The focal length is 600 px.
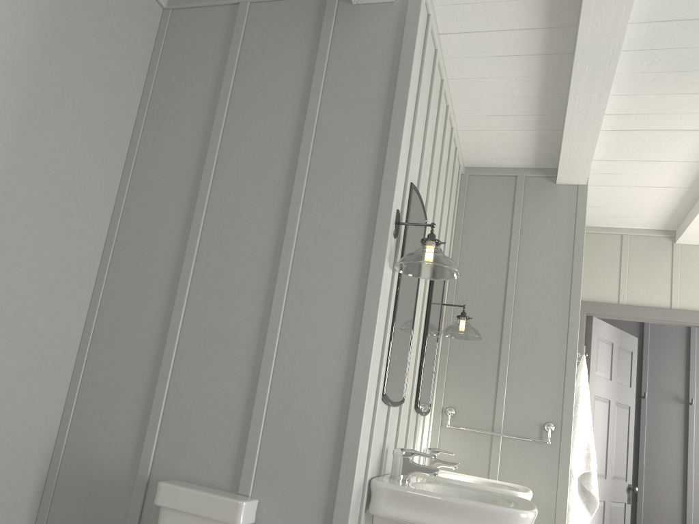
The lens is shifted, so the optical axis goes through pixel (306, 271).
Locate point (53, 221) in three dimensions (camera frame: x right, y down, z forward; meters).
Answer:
(-0.93, -0.18, 2.21)

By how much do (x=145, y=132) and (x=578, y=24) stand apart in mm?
1826

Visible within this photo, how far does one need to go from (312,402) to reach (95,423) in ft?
2.83

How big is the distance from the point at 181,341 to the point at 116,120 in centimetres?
97

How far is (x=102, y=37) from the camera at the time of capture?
238 centimetres

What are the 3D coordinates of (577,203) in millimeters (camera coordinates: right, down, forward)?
(1637, -410, 3649)

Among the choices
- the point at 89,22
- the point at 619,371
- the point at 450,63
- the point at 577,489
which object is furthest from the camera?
the point at 619,371

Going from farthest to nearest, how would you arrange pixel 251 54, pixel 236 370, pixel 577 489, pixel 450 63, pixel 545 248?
pixel 545 248 > pixel 577 489 > pixel 450 63 > pixel 251 54 > pixel 236 370

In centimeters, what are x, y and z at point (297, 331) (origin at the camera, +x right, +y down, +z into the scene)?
(-4, 21, 212)

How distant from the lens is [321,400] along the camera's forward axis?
6.66 feet

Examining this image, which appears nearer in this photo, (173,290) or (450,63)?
(173,290)

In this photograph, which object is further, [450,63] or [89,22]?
[450,63]

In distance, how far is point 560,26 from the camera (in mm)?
2487

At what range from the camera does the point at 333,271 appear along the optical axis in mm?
2139

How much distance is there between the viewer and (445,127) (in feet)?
10.2

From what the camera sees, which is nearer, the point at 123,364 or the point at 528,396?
the point at 123,364

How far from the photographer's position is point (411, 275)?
7.37ft

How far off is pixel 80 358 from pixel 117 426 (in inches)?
12.8

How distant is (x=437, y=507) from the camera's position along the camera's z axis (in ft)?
6.46

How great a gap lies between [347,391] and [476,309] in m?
1.91

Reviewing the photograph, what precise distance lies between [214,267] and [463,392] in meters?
1.95

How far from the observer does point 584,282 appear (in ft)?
14.7

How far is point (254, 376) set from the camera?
6.98ft
